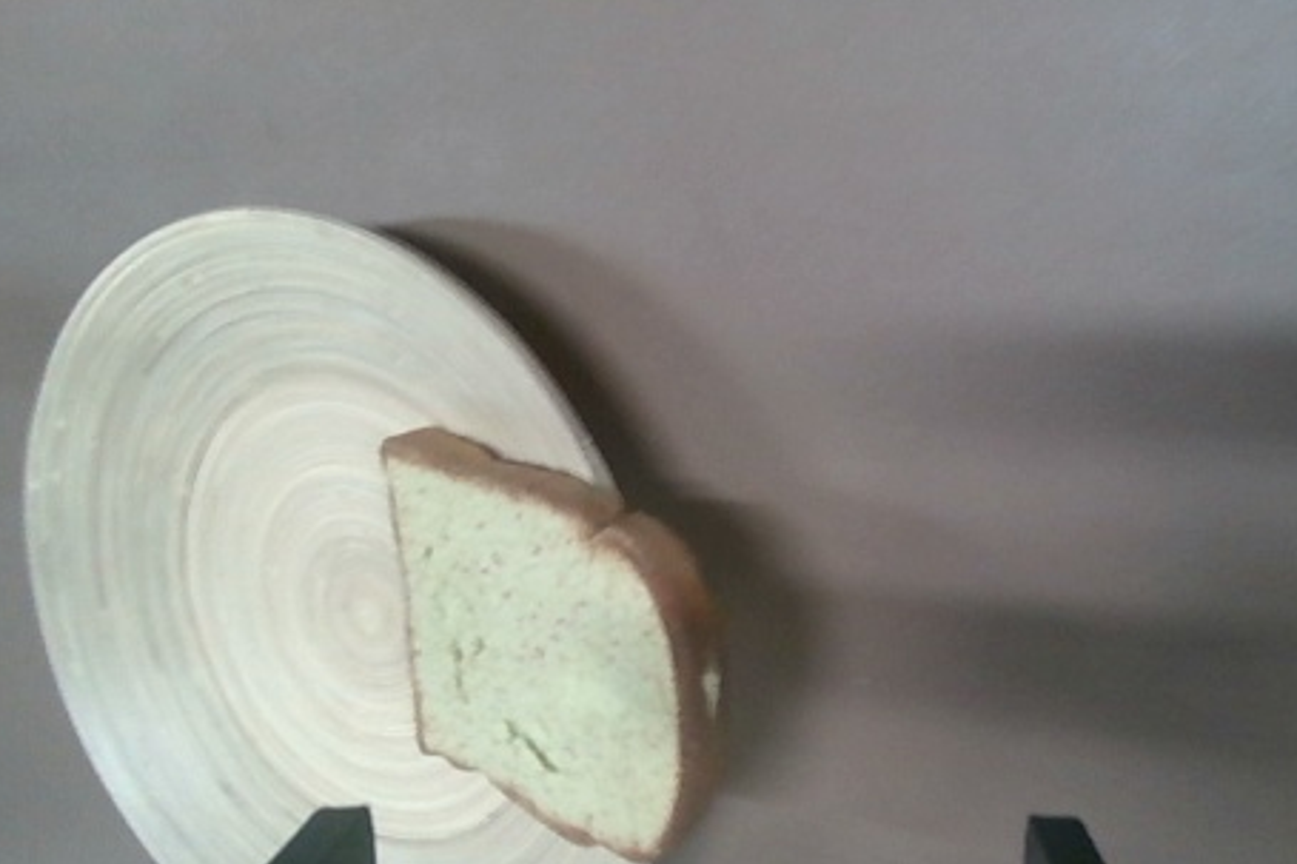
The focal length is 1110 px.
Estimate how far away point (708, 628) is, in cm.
30.0
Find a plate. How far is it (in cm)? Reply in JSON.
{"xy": [235, 372], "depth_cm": 40.7}
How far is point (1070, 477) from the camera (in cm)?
30.5
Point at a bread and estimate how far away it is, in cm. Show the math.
Pixel: (562, 623)
Endpoints: (540, 468), (589, 841)
Span in pixels = √((589 - 540)² + (841 - 468)²) = 376 px
Actual span ≈ 11.4 cm
Depth = focal length × actual span / span in pixels = 1110 × 11.4 / 376 = 33.7 cm
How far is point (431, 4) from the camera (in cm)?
36.7
